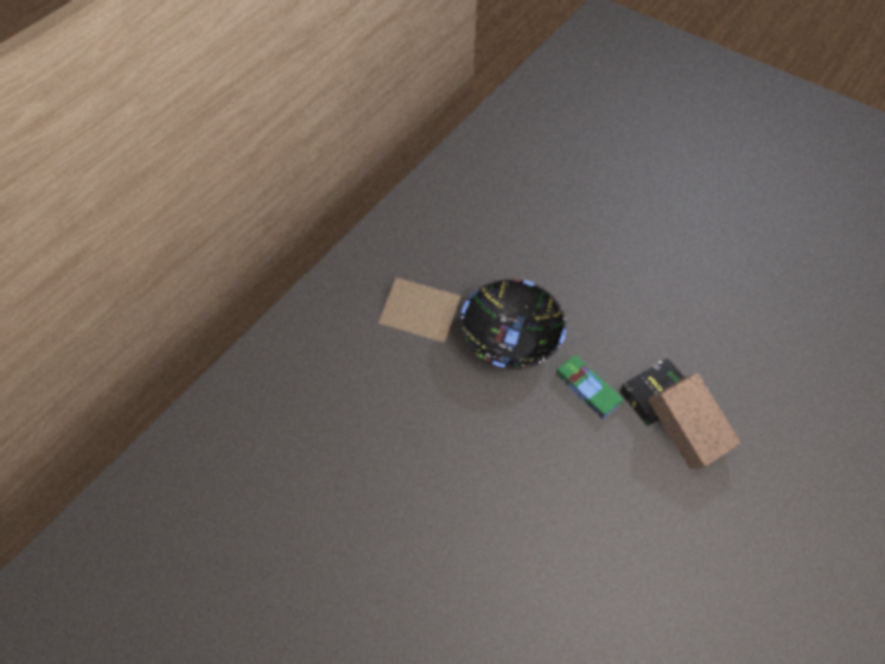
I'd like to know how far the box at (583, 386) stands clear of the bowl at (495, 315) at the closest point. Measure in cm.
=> 1.8 centimetres
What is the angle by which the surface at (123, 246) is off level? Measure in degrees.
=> 90 degrees
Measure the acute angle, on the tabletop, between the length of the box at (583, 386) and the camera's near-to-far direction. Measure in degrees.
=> 40 degrees
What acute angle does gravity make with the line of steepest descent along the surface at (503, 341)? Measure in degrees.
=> 90 degrees
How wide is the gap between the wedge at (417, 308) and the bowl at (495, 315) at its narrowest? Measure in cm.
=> 2.5 centimetres
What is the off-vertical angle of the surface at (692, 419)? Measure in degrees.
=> 71 degrees
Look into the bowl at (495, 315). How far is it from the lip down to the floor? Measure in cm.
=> 3.5 centimetres
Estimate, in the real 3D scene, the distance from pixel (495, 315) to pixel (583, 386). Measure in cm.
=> 14.0 centimetres
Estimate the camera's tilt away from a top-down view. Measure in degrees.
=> 32 degrees
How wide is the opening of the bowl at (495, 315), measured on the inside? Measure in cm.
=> 11.6 centimetres
